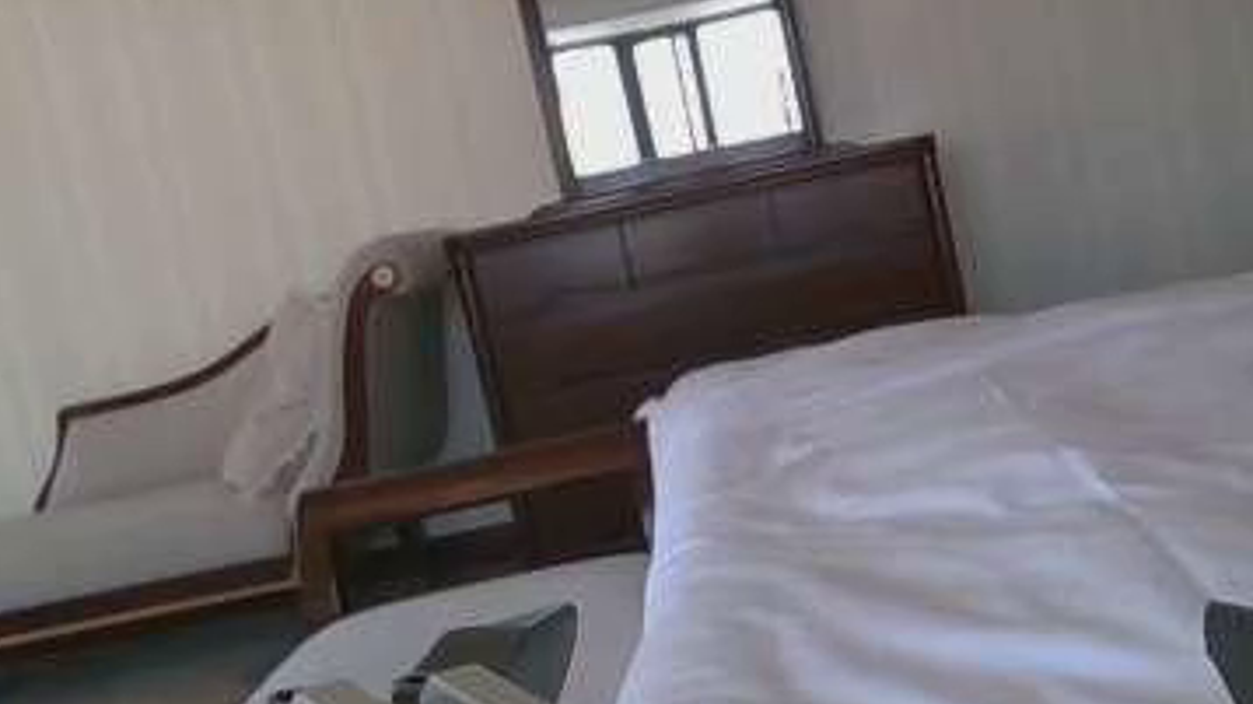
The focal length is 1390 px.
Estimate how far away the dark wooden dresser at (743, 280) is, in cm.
322.9
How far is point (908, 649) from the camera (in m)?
0.674
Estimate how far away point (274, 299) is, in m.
3.632
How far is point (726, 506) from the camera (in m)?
1.090
